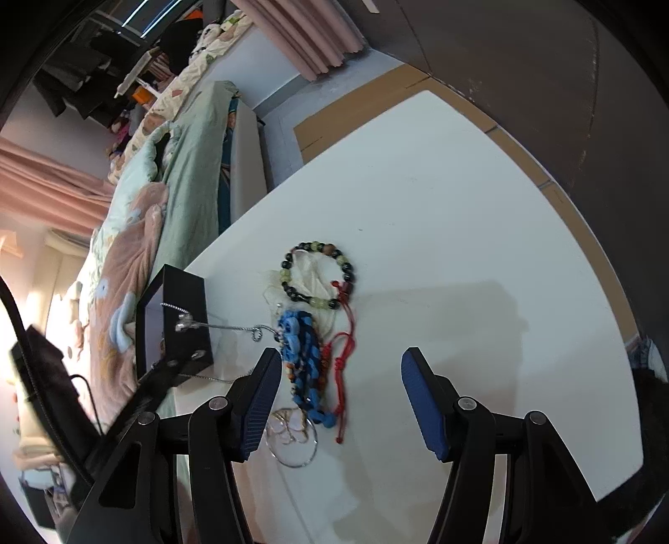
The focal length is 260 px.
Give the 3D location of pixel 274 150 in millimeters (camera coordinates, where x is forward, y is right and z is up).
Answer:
(1123, -320, 681)

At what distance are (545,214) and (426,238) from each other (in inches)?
3.33

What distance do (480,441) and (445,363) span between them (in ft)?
0.274

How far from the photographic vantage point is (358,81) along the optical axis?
3.199 feet

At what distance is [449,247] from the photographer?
152mm

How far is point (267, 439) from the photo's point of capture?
185 millimetres

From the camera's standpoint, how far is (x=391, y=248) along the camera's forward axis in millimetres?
174

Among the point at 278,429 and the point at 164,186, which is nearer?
the point at 278,429

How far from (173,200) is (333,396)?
580 millimetres

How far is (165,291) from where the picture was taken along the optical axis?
231 mm

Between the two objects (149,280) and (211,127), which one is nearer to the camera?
(149,280)

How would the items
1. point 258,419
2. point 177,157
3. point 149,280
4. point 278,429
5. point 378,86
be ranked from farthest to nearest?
1. point 378,86
2. point 177,157
3. point 149,280
4. point 278,429
5. point 258,419

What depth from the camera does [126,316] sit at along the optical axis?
1.204ft

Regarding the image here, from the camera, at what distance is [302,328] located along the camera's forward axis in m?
0.179

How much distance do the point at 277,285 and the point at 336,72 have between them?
1538 millimetres

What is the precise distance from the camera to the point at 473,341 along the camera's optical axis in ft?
0.428

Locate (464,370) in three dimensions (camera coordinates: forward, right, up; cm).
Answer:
(12.9, 7.2, -4.6)
